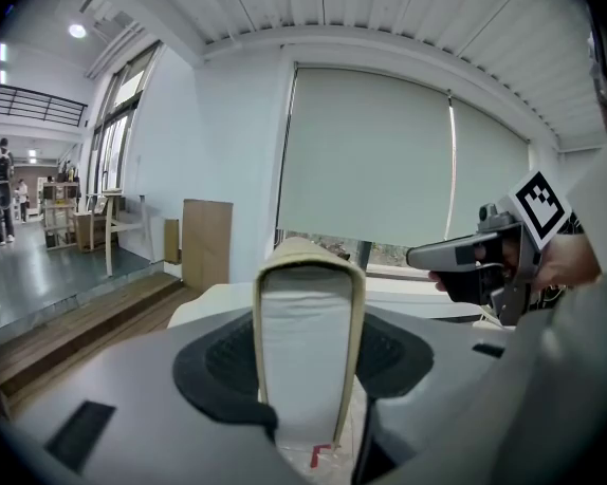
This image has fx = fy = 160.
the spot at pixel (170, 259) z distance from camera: 1.52m
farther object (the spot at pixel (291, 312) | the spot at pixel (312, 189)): the spot at pixel (312, 189)
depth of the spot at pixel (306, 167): 1.42m
